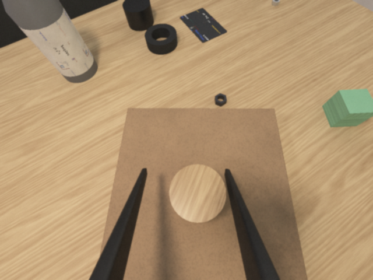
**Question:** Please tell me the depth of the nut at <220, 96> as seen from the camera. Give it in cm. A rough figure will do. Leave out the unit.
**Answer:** 27

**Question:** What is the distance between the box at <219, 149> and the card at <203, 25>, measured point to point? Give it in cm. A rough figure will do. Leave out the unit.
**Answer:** 27

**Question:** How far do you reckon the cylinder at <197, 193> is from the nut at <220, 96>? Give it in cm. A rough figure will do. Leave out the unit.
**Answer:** 18

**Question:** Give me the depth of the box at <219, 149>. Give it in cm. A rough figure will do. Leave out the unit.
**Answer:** 20

